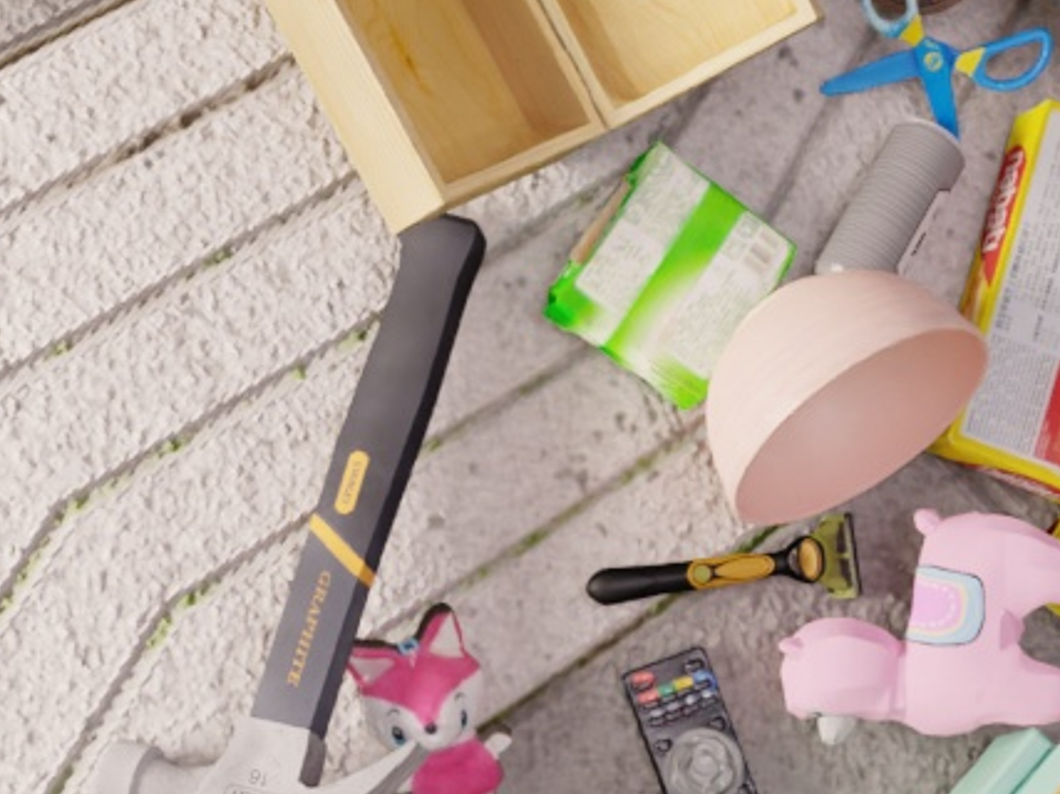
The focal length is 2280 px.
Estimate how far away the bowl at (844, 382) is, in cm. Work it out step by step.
Endpoints: (709, 380), (981, 379)
True size ≈ 13.4 cm
Size in pixels = √((981 - 709)² + (380 - 379)²) = 272 px
Depth = focal length · true size / size in pixels = 2280 · 13.4 / 272 = 112.3 cm
